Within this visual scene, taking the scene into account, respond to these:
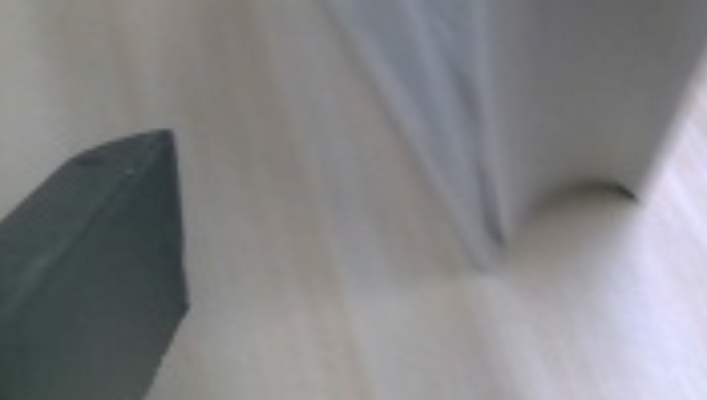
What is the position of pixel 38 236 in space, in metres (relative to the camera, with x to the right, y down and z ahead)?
(-0.027, 0.003, 0.079)

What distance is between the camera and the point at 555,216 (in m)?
0.211

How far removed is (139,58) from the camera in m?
0.240

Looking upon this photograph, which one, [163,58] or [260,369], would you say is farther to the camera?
[163,58]

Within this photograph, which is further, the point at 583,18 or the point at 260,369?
the point at 260,369

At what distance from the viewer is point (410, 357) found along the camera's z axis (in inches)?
8.04

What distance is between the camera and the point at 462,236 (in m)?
0.212

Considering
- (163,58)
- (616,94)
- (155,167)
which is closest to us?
(155,167)

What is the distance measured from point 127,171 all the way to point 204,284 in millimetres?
128

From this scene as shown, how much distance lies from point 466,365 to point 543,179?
4.6 cm

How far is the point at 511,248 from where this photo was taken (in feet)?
0.689

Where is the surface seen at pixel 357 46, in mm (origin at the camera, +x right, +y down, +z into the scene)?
(2, -41, 233)

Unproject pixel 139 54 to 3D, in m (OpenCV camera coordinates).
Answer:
(-0.057, -0.040, 0.240)

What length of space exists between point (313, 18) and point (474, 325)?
0.094m

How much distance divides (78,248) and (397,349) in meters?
0.135

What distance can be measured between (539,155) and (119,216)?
0.115 metres

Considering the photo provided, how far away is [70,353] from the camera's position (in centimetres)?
7.8

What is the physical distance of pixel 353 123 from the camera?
0.742 feet

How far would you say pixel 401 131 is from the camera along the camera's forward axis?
22.4 centimetres

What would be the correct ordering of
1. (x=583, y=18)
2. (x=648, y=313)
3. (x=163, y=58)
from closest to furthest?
(x=583, y=18)
(x=648, y=313)
(x=163, y=58)

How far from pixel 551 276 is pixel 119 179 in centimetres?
13.9

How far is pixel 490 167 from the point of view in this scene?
0.183m
